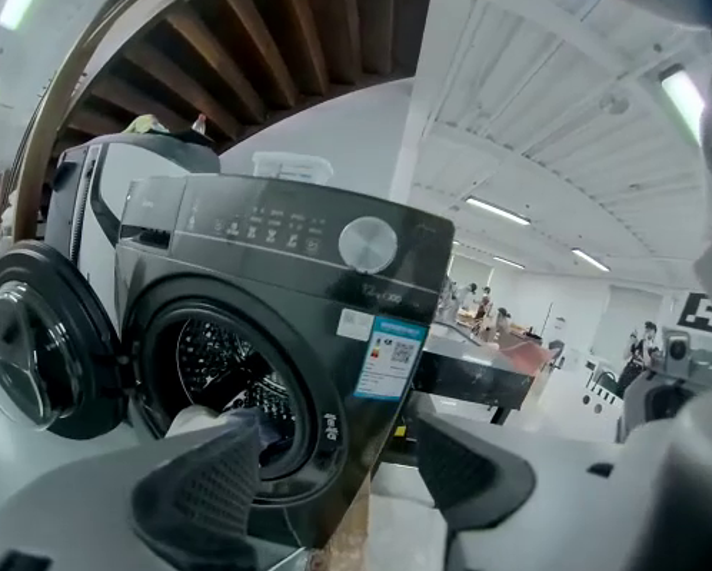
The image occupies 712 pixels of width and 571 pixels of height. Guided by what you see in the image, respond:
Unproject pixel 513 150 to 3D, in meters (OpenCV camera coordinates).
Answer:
(1.887, -1.629, 2.099)

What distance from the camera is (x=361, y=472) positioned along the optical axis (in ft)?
0.94

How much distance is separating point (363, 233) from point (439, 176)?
12.629ft

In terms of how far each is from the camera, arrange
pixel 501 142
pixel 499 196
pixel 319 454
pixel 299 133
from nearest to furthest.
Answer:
pixel 319 454 < pixel 299 133 < pixel 501 142 < pixel 499 196

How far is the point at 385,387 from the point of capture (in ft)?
0.88

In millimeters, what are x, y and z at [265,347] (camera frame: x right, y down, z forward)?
(-126, 85, 276)

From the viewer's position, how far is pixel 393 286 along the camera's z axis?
258 millimetres

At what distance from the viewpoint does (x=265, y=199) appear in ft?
0.83

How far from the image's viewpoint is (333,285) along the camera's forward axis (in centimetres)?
25.5

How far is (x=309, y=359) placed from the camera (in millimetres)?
265

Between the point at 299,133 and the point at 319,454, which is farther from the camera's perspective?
the point at 299,133

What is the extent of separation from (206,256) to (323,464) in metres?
0.38

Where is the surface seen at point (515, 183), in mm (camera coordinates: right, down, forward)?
(2341, -1525, 2704)

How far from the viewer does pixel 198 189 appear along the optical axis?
258mm

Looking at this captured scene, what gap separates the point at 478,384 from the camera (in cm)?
66.3

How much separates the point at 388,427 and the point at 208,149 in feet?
3.31

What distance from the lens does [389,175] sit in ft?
5.50

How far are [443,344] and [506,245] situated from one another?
18.043 ft

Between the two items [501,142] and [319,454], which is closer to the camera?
[319,454]

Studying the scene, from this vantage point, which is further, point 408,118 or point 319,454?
point 408,118

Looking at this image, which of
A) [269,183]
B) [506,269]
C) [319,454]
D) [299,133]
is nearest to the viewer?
[269,183]

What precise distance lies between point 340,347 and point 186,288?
0.25 meters

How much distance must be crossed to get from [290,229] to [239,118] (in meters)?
1.98
